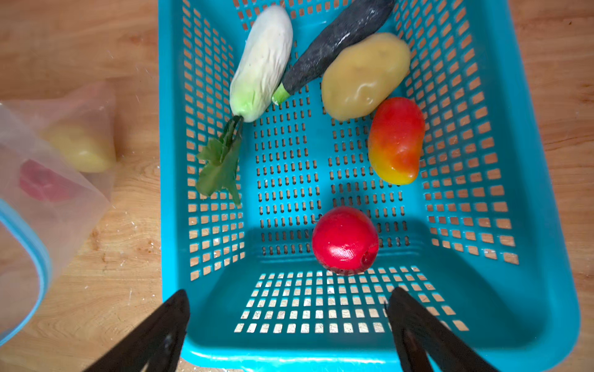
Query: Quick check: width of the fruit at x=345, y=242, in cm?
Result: I'd estimate 6.0 centimeters.
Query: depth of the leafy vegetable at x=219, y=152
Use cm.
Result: Roughly 20.4 centimeters from the viewpoint.
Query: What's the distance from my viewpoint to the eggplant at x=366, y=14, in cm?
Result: I'd estimate 22.2 centimeters.
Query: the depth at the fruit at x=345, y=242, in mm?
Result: 183 millimeters or so.
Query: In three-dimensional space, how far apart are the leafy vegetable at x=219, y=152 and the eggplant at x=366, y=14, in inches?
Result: I get 8.1 inches.
